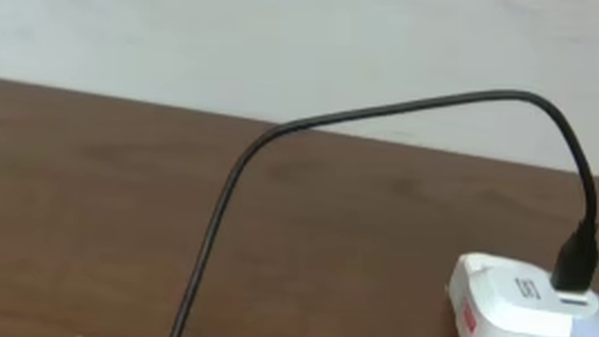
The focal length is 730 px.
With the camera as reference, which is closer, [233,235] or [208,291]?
[208,291]

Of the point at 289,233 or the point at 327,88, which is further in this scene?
the point at 327,88

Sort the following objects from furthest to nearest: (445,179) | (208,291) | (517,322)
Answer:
(445,179), (208,291), (517,322)

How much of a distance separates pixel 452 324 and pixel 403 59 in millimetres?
260

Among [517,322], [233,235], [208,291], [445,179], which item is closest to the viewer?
[517,322]

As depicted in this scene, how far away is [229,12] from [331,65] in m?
0.094

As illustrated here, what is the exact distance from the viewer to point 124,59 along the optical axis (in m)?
0.604

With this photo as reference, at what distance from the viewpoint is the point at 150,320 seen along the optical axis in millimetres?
369

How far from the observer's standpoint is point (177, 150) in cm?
55.3

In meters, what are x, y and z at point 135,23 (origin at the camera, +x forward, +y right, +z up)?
(0.591, -0.135, 0.117)

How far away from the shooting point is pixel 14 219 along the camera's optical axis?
0.428 m

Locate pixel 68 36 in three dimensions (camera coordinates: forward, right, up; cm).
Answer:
(59.5, -19.2, 10.9)

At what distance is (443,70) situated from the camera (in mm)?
611

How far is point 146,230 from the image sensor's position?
445 millimetres

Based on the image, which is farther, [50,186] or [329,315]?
[50,186]

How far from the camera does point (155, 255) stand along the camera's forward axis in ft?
1.385

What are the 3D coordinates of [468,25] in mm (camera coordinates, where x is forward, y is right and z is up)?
(596, 131, 111)

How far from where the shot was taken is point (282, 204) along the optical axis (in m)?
0.506

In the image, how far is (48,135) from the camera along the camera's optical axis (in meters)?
0.537

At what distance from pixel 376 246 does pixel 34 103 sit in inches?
11.97

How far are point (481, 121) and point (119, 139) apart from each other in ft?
0.989

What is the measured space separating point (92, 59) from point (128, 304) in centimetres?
29.2

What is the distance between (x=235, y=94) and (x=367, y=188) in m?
0.147
